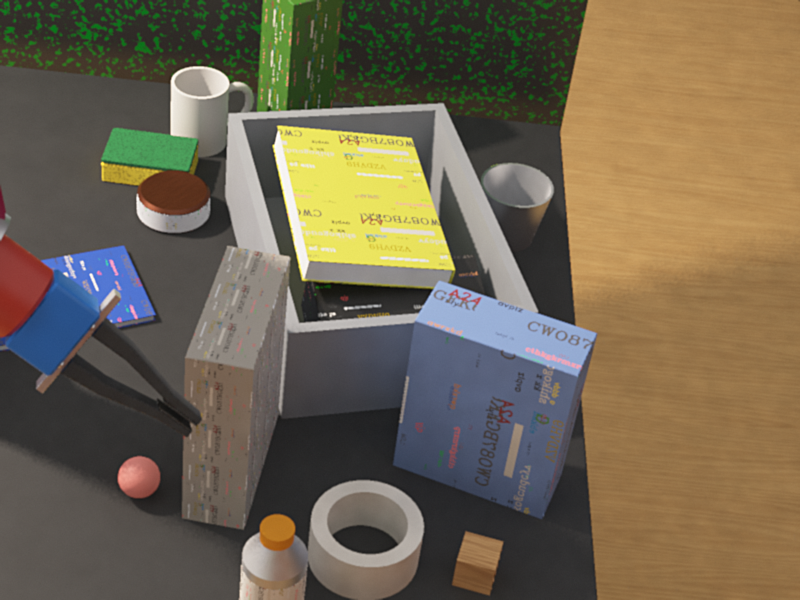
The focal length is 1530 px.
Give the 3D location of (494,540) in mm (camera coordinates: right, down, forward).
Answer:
(89, 226, 1437)

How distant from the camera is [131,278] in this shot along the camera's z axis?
1.705 metres

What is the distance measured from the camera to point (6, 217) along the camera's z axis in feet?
3.407

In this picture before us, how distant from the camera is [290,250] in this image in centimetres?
178.2

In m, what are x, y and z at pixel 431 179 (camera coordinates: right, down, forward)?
(0.038, -0.147, 1.867)

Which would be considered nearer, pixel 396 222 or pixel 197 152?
pixel 396 222

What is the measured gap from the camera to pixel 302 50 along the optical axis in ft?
6.089

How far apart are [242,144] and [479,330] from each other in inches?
17.80

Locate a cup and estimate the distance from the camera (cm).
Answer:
(518,193), 184.9 cm

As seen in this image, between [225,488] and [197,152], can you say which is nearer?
[225,488]

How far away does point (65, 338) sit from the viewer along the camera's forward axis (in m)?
1.050

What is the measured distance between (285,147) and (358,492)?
44.6 centimetres

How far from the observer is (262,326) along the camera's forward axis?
4.480ft

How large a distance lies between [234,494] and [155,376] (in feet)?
1.216

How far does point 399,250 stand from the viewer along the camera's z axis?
5.306 feet

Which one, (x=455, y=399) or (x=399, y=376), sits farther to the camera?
(x=399, y=376)

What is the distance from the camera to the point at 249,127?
1777 millimetres

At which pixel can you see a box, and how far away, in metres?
(234,386), 1.340 metres

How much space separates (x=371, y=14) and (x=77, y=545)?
87.3 cm
